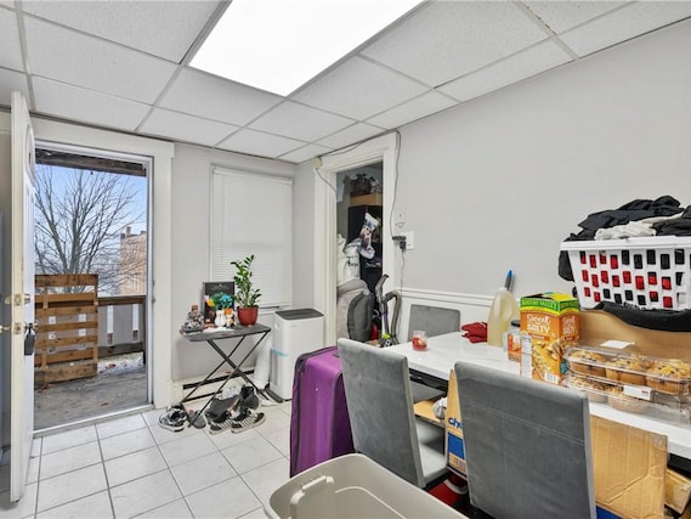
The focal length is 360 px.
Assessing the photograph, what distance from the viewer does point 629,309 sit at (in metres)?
1.24

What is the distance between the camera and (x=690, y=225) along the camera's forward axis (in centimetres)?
119

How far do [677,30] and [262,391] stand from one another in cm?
371

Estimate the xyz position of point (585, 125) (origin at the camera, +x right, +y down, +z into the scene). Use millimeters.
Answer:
(1248, -696, 1920)

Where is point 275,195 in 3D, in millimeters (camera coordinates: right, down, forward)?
(-789, -717, 3951)

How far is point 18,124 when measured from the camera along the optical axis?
6.18ft

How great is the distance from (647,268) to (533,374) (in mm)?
520

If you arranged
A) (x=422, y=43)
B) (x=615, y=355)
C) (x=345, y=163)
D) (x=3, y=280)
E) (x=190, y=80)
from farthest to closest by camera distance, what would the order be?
(x=345, y=163) → (x=3, y=280) → (x=190, y=80) → (x=422, y=43) → (x=615, y=355)

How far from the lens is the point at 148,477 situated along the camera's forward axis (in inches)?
85.8

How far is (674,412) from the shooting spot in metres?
1.03

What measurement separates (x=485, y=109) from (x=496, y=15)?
0.83m

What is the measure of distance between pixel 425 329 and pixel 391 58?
173cm

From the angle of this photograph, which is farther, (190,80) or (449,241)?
(449,241)

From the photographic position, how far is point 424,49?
5.85 ft

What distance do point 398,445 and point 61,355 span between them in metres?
4.12

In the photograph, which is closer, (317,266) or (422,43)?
(422,43)

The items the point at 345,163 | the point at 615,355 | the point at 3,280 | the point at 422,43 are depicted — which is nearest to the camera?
the point at 615,355

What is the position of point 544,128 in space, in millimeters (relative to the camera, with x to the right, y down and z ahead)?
(1121, -741, 2072)

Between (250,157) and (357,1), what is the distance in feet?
8.22

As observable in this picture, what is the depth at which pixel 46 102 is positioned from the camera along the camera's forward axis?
2.34 m

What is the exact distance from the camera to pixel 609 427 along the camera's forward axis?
100cm

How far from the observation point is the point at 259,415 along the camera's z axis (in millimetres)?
2965

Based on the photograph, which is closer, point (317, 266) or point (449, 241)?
point (449, 241)
